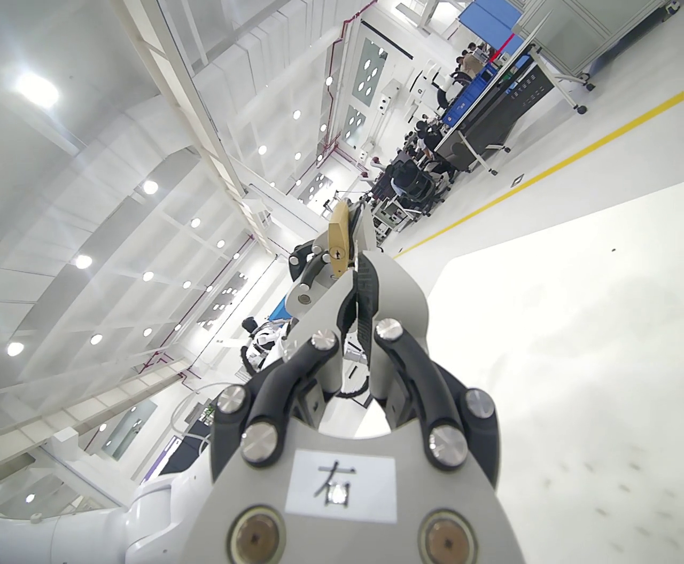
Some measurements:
Prompt: In this photo, does the spot at (167, 92) lie less than 1.6 m from the point the shot was taken from? Return a boolean.
Response: false

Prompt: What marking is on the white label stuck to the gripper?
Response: A black Chinese character, 右

Prompt: camera to the spot at (305, 119) distance pls
(in meters) Just the number.
Response: 5.73

Prompt: Please verify whether the lens is less than 2.4 m from the spot at (391, 122). Return a boolean.
Response: false

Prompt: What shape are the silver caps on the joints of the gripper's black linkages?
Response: The silver caps are round, like small discs.

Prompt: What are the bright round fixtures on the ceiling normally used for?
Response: They are normally used to light up the room.

